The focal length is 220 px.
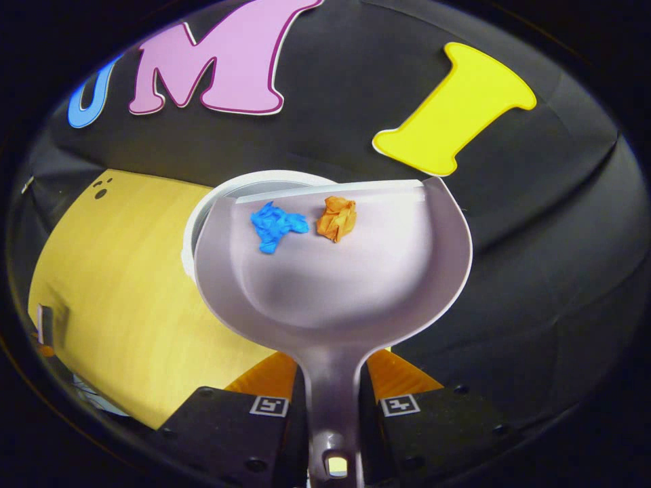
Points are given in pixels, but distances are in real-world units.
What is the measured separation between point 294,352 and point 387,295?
84 millimetres

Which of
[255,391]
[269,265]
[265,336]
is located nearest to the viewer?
[255,391]

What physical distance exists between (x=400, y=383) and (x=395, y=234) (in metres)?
0.129

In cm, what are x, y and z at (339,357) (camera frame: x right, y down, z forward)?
(0.8, 7.5, 11.1)

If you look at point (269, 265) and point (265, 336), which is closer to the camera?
point (265, 336)

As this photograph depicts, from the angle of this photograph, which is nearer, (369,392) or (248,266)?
(369,392)

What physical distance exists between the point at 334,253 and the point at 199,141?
1.177 ft

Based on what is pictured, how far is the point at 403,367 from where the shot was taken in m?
0.096

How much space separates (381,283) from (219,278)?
0.129m

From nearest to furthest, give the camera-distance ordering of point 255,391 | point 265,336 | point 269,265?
point 255,391, point 265,336, point 269,265

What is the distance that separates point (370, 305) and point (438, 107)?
26.4cm

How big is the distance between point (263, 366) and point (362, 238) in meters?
0.130

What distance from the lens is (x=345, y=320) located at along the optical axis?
150 millimetres

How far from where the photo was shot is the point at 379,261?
0.168m

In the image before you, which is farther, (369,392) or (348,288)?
(348,288)

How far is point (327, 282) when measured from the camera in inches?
6.56

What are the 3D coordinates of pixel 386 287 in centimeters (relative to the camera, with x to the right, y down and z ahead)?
(4.7, 3.8, 16.0)

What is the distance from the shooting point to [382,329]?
0.440ft

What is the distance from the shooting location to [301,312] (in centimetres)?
15.7

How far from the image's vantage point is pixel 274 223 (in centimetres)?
18.1

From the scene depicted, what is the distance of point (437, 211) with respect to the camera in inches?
6.54

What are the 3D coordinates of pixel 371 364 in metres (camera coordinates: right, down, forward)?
(0.026, 0.077, 0.102)

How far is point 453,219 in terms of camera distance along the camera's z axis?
14.8 cm
